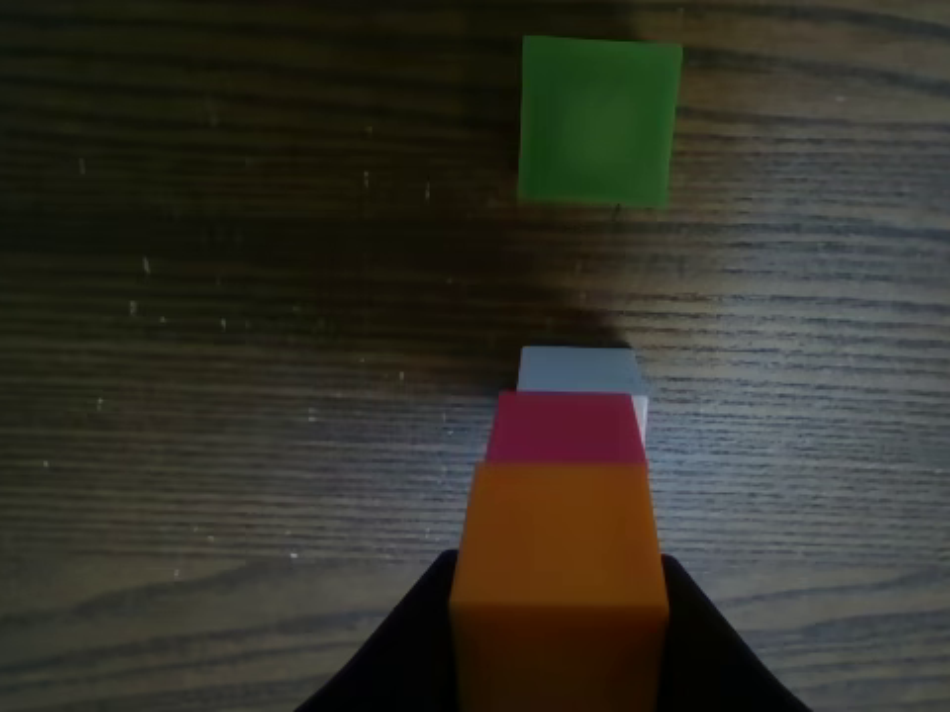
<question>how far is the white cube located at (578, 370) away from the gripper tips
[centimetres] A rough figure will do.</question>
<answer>Approx. 5 cm.</answer>
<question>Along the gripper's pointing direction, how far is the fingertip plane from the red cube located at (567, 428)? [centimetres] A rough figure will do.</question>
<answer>Approx. 2 cm.</answer>
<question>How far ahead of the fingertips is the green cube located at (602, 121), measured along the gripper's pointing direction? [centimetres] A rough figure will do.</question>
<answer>Approx. 4 cm.</answer>
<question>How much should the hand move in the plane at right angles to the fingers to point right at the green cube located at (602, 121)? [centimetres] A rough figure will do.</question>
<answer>Right 1 cm, up 6 cm.</answer>
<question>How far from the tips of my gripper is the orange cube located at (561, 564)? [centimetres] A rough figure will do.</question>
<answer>Approx. 2 cm.</answer>
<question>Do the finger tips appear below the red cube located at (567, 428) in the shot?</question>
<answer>Yes.</answer>
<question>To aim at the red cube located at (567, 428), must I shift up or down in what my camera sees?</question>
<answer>Up.</answer>
